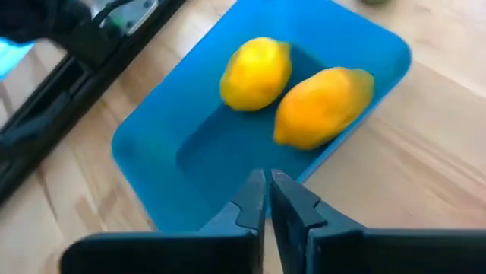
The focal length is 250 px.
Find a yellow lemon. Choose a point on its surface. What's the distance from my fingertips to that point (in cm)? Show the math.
Where the fingertips would meet: pixel (272, 179), depth ≈ 10.9 cm
Yellow lemon: pixel (259, 68), depth ≈ 18.4 cm
Ahead = object depth - fingertip depth = 18.4 - 10.9 = 7.5 cm
Right of the fingertips ≈ -0.2 cm
Down from the fingertips ≈ -6.9 cm
Total distance = √(ahead² + right² + down²) = √(7.5² + (-0.2)² + (-6.9)²) = 10.2 cm
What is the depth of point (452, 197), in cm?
16.8
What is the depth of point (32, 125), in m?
0.28
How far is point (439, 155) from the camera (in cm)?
17.7
